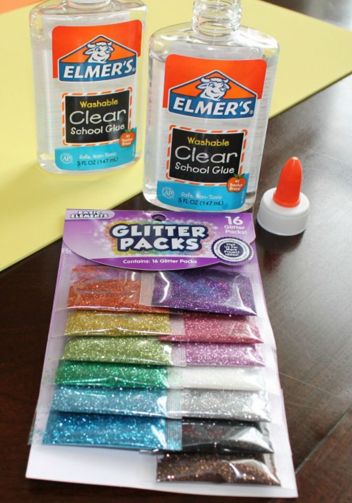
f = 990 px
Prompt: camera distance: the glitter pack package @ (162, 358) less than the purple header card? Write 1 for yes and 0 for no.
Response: 1

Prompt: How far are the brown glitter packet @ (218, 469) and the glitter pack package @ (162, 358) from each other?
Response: Measured point to point, the brown glitter packet @ (218, 469) and the glitter pack package @ (162, 358) are 5.6 cm apart.

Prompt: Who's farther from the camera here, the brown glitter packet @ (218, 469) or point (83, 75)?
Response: Between the brown glitter packet @ (218, 469) and point (83, 75), the greater distance from the camera belongs to point (83, 75).

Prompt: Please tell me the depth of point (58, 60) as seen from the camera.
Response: Measured from the camera, point (58, 60) is 51.7 cm away.

